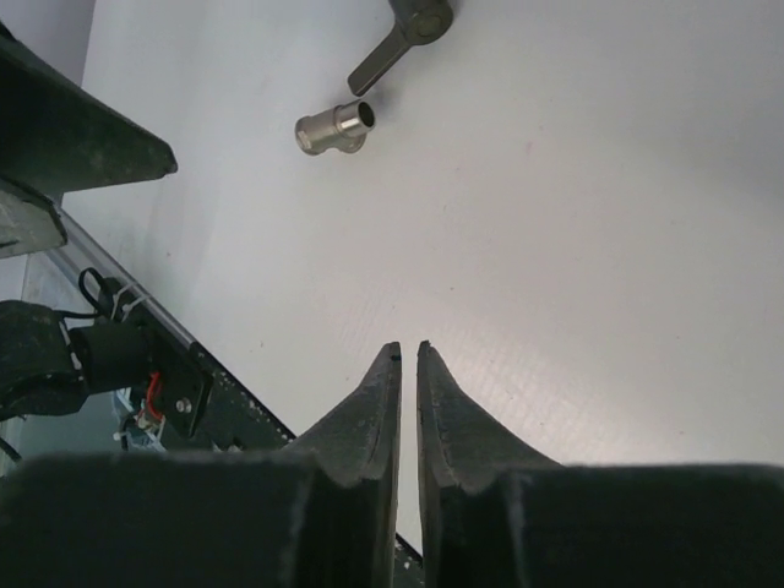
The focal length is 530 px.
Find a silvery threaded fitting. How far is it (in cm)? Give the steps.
Position in the image: (336, 129)
Edges: (330, 109), (343, 151)
Size in pixels = √((343 - 330)² + (151 - 109)²) = 44 px
True size ≈ 2.8 cm
Depth = focal length · true size / size in pixels = 530 · 2.8 / 44 = 33.7 cm
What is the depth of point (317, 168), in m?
0.374
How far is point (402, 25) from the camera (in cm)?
30.0
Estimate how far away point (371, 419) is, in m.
0.091
